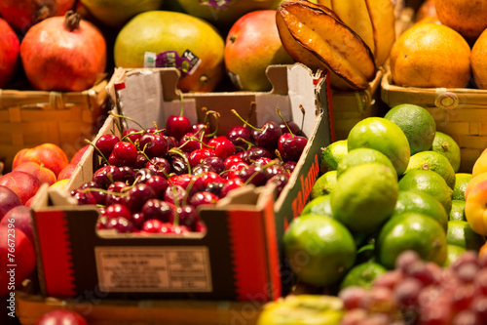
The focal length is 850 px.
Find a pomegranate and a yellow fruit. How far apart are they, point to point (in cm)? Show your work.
Pomegranate: pixel (63, 54), depth ≈ 92.7 cm
Yellow fruit: pixel (173, 40), depth ≈ 95.2 cm
Difference across the image ≈ 11.9 cm
Depth difference = 95.2 - 92.7 = 2.5 cm
Straight-line distance = √(difference across the image² + depth difference²) = √(11.9² + 2.5²) = 12.2 cm
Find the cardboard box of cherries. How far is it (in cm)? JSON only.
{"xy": [184, 192], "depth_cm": 71.7}
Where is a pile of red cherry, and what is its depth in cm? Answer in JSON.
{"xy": [184, 172], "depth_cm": 81.6}
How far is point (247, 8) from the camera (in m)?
0.992
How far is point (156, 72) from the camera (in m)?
0.922
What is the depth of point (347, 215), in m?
0.680
